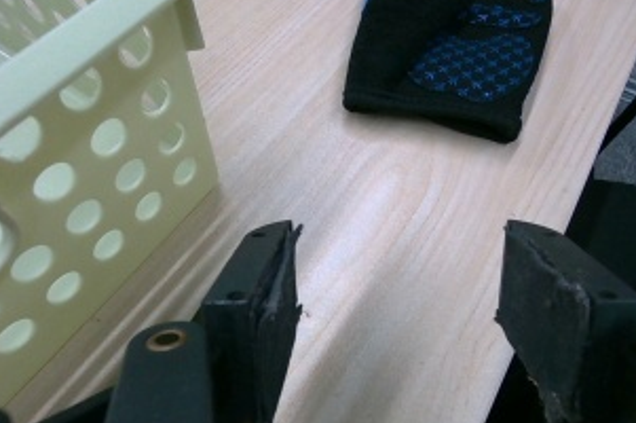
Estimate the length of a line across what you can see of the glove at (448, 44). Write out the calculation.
Real size: about 7.5 cm
Endpoints: (360, 26), (536, 63)
Size in pixels = sqrt((536 - 360)^2 + (63 - 26)^2) = 180 px
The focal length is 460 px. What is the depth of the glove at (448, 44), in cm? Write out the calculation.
Distance from the camera = focal length * real size / size in pixels = 460 * 7.5 / 180 = 19.2 cm
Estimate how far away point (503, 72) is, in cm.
18.4
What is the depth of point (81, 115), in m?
0.09
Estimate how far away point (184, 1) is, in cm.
10.3
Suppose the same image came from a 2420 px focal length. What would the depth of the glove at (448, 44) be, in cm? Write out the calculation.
Distance from the camera = focal length * real size / size in pixels = 2420 * 7.5 / 180 = 100.8 cm
